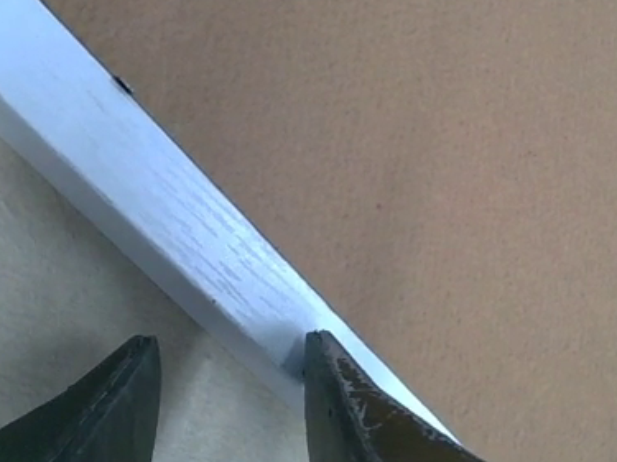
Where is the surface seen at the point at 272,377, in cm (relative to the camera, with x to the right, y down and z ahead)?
(-0.9, 3.4, 16.5)

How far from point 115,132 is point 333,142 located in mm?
56

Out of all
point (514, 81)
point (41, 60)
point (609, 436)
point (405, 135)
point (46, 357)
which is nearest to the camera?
point (41, 60)

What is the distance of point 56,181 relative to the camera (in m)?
0.142

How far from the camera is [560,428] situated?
21.6 cm

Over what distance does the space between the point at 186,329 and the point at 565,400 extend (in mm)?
121

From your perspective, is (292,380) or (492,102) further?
(492,102)

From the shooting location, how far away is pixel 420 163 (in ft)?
0.606

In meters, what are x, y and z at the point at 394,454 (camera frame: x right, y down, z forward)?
(0.010, 0.026, 0.084)

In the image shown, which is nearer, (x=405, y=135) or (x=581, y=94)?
(x=405, y=135)

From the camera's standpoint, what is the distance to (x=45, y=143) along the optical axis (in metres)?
0.128

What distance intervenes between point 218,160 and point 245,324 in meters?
0.036

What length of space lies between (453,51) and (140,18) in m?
0.086

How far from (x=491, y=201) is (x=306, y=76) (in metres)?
0.067

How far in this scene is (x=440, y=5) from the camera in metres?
0.187

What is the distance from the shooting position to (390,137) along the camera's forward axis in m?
0.179

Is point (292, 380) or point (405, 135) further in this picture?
point (405, 135)

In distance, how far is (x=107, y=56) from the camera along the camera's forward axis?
141mm

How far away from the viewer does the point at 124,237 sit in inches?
5.72

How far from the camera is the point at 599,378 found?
8.85 inches

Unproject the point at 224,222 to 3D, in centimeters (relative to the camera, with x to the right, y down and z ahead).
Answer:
(-1.8, -0.2, 14.8)

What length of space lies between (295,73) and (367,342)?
6.8 centimetres

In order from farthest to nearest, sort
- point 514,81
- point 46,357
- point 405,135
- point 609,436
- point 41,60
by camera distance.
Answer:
1. point 609,436
2. point 514,81
3. point 405,135
4. point 46,357
5. point 41,60
